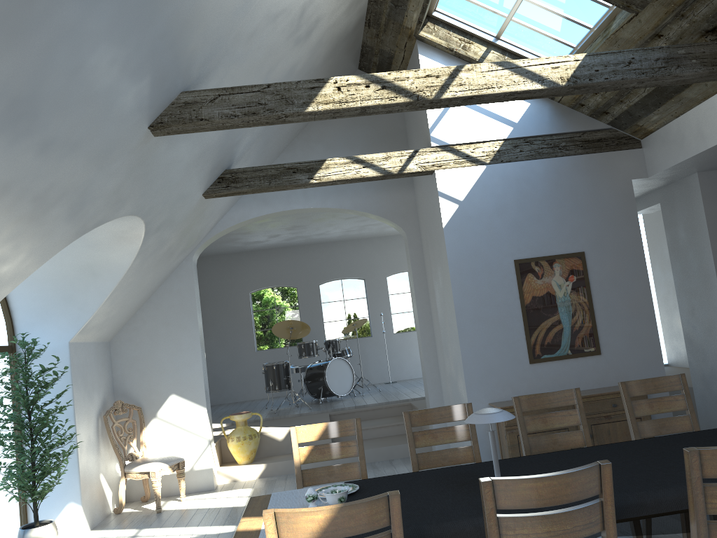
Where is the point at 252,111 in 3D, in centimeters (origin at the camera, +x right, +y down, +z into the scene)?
(-73, -108, 425)

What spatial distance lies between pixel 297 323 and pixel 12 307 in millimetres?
4603

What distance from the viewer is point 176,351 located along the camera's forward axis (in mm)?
7197

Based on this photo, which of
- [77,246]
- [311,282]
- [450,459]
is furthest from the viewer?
[311,282]

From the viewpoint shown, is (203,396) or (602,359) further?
(203,396)

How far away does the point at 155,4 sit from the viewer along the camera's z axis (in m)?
3.28

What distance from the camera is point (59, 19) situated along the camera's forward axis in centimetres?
277

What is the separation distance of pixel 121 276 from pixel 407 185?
348 centimetres

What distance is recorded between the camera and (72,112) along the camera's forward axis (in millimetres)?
3349

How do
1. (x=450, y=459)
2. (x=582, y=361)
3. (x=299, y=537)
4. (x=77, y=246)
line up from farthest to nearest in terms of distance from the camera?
1. (x=582, y=361)
2. (x=77, y=246)
3. (x=450, y=459)
4. (x=299, y=537)

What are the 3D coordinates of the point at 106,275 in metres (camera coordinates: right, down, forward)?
(-2.40, 0.06, 5.91)

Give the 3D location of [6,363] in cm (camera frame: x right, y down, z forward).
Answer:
(-329, 88, 581)

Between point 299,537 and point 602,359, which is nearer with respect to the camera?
point 299,537

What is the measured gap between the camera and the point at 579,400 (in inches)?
164

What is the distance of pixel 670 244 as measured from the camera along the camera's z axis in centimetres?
713

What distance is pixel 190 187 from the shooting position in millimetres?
5731

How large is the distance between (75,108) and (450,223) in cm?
383

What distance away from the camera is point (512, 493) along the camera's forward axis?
2.12 m

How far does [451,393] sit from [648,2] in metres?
4.17

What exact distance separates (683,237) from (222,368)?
8.58 meters

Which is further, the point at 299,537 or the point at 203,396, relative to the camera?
the point at 203,396

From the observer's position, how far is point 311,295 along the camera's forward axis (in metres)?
12.5

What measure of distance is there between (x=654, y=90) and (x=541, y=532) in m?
4.74
